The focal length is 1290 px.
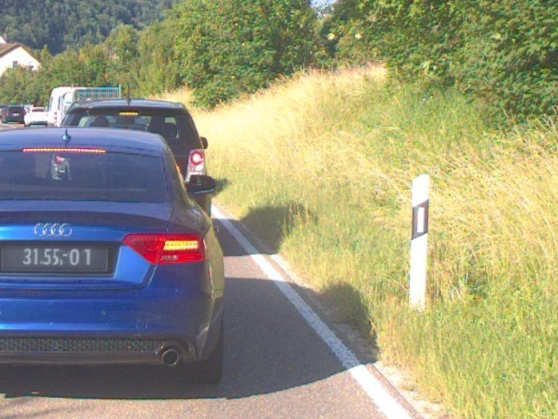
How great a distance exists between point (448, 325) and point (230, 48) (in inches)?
1899

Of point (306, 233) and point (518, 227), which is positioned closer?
point (518, 227)

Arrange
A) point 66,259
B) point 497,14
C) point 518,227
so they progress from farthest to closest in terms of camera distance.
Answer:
point 497,14
point 518,227
point 66,259

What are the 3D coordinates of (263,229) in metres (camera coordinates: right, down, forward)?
(-0.20, 0.24, 16.62)

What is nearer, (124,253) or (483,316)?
(124,253)

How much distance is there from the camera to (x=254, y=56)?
58.0m

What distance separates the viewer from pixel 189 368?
7148 mm

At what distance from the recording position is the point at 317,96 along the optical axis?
42040mm

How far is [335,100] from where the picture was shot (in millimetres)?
40143

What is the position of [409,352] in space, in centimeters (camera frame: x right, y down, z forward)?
(82, 85, 833)

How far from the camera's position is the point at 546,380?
6862 mm

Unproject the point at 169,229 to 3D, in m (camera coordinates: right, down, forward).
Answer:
(-0.56, 0.10, 6.56)

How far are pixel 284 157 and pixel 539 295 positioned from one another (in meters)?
20.6

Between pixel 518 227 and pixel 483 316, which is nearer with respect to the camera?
pixel 483 316

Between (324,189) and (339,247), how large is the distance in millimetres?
7008

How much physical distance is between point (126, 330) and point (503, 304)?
383 centimetres

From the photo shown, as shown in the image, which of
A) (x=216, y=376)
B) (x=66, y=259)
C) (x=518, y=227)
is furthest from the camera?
(x=518, y=227)

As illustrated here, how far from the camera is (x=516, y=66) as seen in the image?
20.1m

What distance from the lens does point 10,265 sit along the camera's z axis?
6.44 m

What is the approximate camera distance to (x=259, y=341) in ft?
28.7

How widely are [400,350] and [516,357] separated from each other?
1241 mm

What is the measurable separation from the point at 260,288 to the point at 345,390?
420cm

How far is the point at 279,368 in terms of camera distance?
7899 mm
